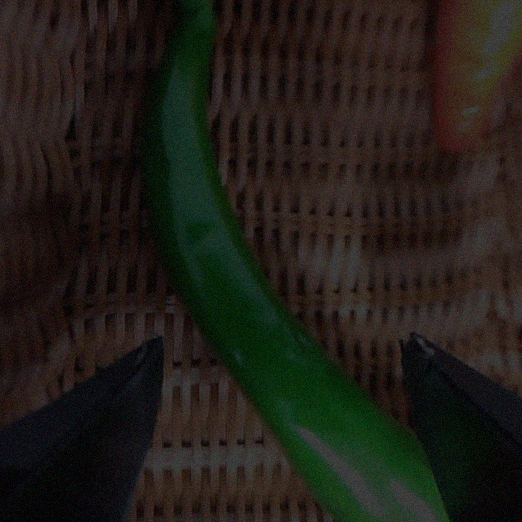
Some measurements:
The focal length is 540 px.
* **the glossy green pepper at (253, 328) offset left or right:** 0.7 cm left
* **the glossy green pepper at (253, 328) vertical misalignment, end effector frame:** 0.6 cm up
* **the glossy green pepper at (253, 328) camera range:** 13.2 cm
